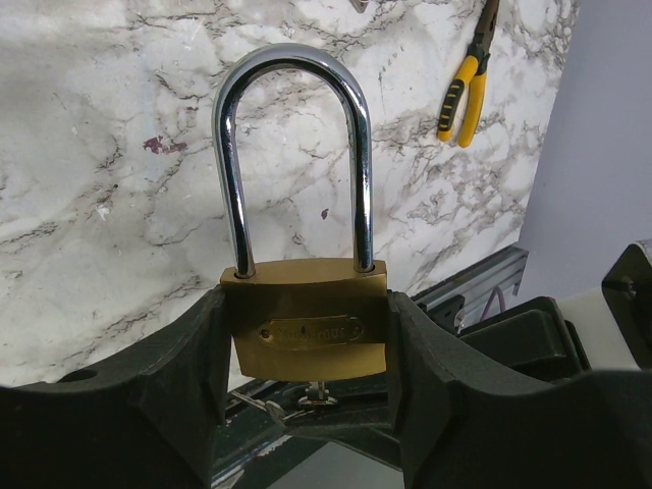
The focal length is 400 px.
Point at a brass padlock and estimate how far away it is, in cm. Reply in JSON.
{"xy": [309, 318], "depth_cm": 13.8}
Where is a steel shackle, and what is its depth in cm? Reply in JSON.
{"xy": [277, 56], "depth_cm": 10.9}
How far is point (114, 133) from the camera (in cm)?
21.2
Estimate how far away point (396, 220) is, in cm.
41.7
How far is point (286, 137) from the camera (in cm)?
28.8
